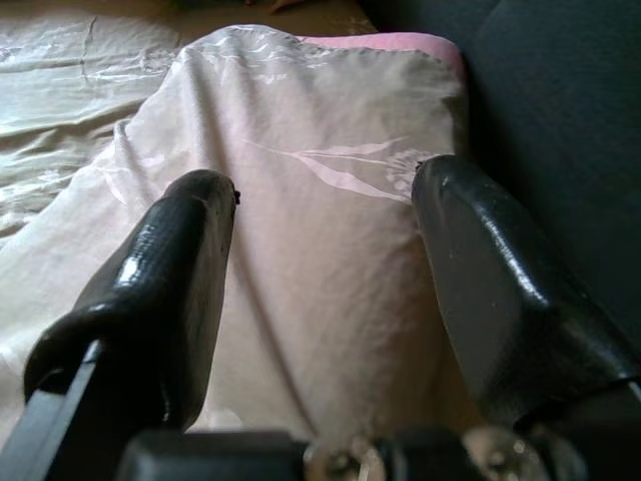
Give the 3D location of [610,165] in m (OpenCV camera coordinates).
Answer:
(0.228, -0.054, 0.308)

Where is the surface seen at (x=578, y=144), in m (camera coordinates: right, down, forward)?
(0.219, -0.077, 0.334)

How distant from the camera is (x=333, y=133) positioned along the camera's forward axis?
32.1cm

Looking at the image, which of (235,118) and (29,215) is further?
(29,215)

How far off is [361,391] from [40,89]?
0.661 meters

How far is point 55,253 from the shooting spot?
0.261 meters

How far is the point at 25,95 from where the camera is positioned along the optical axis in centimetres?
57.6

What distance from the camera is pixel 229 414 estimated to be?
18.1 cm

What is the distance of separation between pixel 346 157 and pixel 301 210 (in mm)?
63

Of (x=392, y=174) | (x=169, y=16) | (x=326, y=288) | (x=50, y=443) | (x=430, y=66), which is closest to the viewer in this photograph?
(x=50, y=443)

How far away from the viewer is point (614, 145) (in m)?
0.302

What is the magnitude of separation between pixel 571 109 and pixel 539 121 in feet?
0.123

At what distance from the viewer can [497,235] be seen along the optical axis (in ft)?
0.207

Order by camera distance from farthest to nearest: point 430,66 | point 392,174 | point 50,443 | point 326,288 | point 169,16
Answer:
point 169,16
point 430,66
point 392,174
point 326,288
point 50,443

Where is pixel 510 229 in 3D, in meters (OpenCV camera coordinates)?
(0.030, -0.001, 0.063)

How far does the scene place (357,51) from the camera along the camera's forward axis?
1.339 ft

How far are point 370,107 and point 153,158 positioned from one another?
187mm

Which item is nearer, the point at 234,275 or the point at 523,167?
the point at 234,275

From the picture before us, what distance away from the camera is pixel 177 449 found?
1.84 inches

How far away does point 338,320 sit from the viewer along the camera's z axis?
21.2cm

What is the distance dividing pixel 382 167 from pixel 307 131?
0.075 m

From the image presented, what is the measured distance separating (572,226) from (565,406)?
0.346 m
